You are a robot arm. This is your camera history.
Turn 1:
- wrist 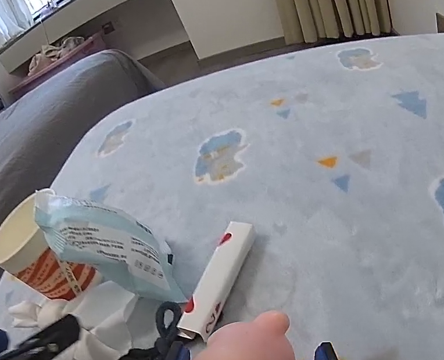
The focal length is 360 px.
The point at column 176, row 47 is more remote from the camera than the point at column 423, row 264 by 90.9 inches.
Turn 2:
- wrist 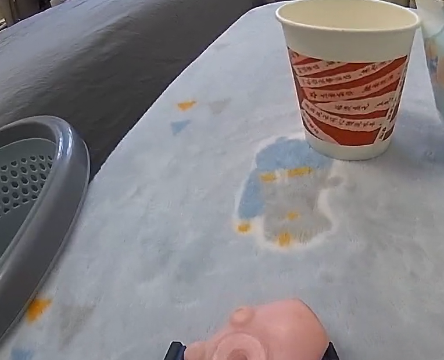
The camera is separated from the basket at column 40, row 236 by 6.7 inches.
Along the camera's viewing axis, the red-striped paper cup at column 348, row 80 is 6.1 inches out.
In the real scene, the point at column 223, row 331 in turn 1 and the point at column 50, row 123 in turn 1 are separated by 32.5 inches, point to point.
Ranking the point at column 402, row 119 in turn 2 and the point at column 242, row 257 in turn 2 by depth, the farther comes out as the point at column 402, row 119 in turn 2.
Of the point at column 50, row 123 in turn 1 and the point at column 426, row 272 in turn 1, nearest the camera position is the point at column 426, row 272 in turn 1.
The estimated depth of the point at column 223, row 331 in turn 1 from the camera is 4.1 inches.
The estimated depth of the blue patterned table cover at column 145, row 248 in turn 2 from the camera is 6.6 inches.
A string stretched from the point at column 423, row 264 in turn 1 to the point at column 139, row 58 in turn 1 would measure 106.7 inches.
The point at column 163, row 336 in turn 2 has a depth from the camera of 5.2 inches.
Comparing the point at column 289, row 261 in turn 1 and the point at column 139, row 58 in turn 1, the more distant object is the point at column 139, row 58 in turn 1.
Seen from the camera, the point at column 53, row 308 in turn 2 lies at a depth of 6.0 inches.
